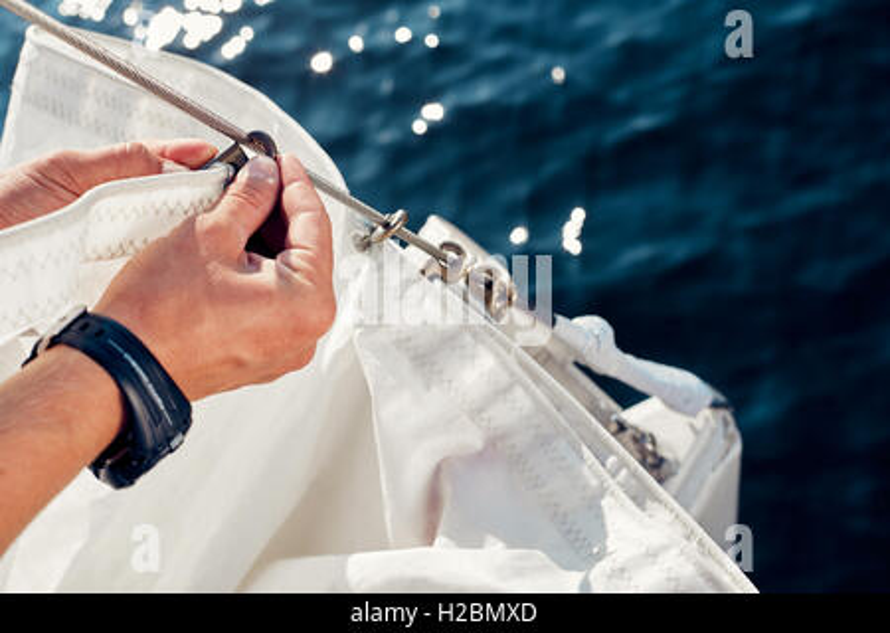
Tell me the distance between the surface at column 86, row 137 and the wristwatch at pixel column 137, row 388. (Unit: m) Answer in a sentence. Answer: Going straight from the surface at column 86, row 137 to the wristwatch at pixel column 137, row 388 covers 0.251 meters.
Does the camera see the surface at column 196, row 155 at a greater distance than the wristwatch at pixel column 137, row 388? Return a boolean. Answer: True
When you look at this picture and think about how far things are from the camera, which would you say is nearer, the surface at column 123, row 325 or the surface at column 86, row 137? Answer in a sentence. Answer: Of the surface at column 123, row 325 and the surface at column 86, row 137, the one in front from the camera's view is the surface at column 123, row 325.
How far does the camera sit from the surface at column 309, row 463, in m? Answer in a sentence. Answer: As far as I can tell, the surface at column 309, row 463 is 0.743 meters from the camera.
